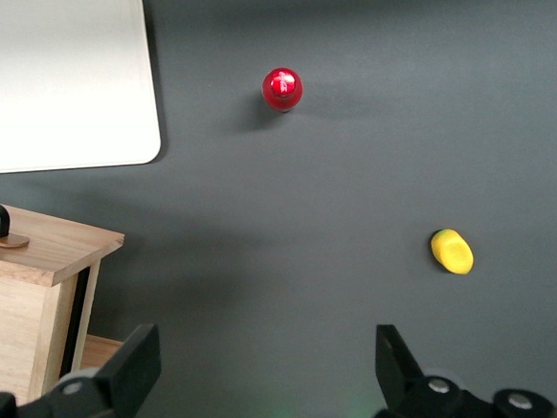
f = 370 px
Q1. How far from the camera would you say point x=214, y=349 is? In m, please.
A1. 0.670 m.

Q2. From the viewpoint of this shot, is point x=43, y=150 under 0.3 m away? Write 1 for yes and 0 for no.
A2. 0

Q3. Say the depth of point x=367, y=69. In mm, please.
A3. 568 mm.

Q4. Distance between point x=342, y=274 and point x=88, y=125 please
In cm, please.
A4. 48.2 cm.

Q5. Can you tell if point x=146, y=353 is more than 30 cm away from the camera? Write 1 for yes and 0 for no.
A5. 0

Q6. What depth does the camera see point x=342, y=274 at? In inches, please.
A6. 25.2 in.

